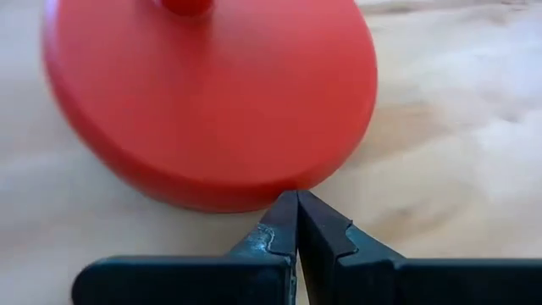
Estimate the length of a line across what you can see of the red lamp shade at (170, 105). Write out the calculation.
True size ≈ 11.5 cm
Opposite edges: (60, 105), (373, 105)
Size in the image = 373 - 60 = 313 px
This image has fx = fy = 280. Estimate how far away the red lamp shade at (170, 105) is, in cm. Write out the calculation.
Distance from the camera = focal length * true size / size in the image = 280 * 11.5 / 313 = 10.3 cm
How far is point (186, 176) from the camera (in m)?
0.087
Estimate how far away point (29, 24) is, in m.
0.124
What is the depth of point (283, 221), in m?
0.076
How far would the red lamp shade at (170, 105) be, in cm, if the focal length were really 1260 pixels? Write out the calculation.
Distance from the camera = focal length * true size / size in the image = 1260 * 11.5 / 313 = 46.3 cm
